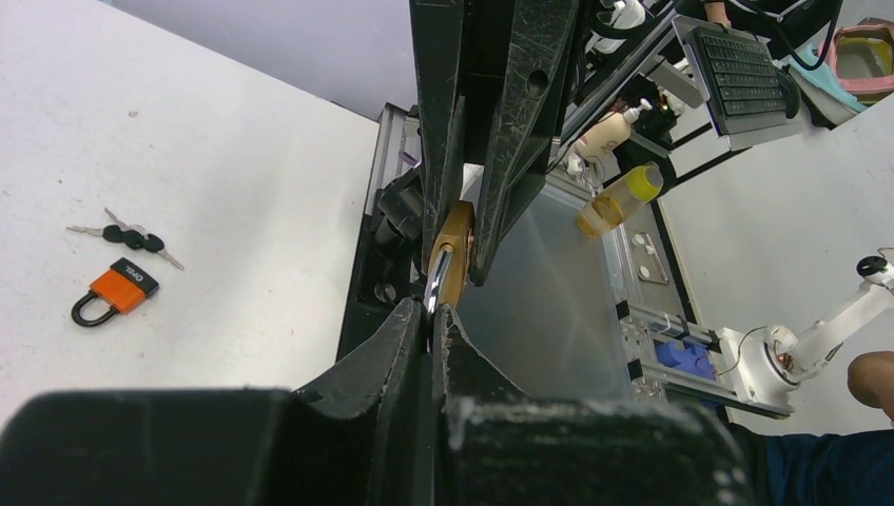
Does the width of the orange padlock exceed 0.1 m? Write 1 for yes and 0 for no.
0
Depth reading at the orange padlock? In meters, please.
0.454 m.
Depth estimate for the key located at (153, 245), please. In meters, please.
0.501 m.
